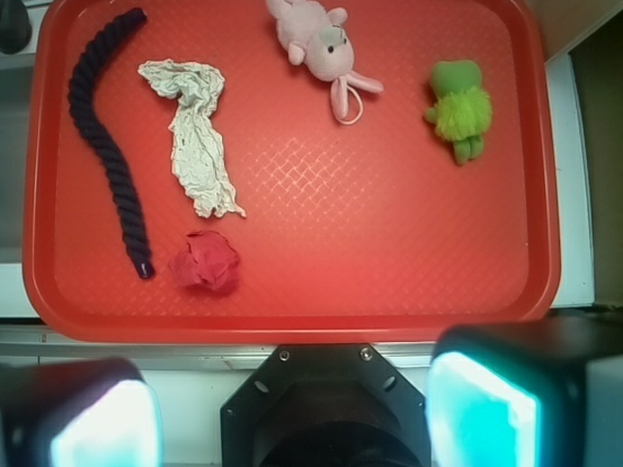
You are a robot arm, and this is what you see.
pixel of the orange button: no orange button visible
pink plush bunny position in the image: (x=321, y=41)
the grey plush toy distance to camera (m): no grey plush toy visible
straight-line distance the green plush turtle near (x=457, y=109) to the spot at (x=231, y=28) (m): 0.186
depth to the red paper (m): 0.234
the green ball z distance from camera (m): no green ball in this image
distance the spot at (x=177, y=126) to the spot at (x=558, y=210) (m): 0.294
